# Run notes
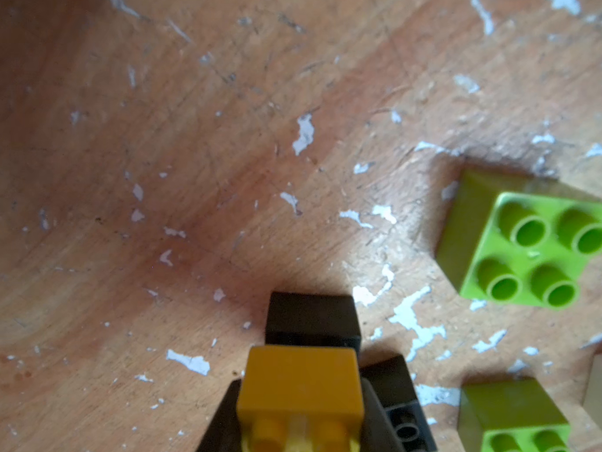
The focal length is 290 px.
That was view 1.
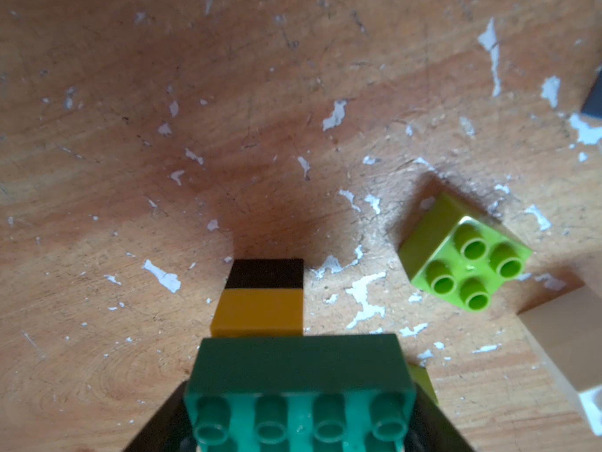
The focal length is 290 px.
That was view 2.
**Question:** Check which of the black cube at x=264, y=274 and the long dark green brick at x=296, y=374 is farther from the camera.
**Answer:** black cube

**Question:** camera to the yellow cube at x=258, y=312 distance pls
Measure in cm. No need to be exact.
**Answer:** 11

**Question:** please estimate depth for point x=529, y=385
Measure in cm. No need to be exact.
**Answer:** 17

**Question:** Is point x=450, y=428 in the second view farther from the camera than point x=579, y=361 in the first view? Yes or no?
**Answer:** no

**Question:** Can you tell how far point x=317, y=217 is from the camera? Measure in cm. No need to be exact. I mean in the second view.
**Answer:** 12

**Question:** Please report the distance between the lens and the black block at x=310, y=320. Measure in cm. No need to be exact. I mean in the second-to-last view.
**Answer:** 10

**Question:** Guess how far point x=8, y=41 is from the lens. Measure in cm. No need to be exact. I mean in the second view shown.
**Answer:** 9

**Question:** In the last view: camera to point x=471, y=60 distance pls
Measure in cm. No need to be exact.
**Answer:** 10

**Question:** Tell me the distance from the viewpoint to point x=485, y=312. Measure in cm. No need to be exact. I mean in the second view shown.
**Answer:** 15

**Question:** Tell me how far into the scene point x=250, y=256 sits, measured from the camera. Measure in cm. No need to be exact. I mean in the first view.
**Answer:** 10

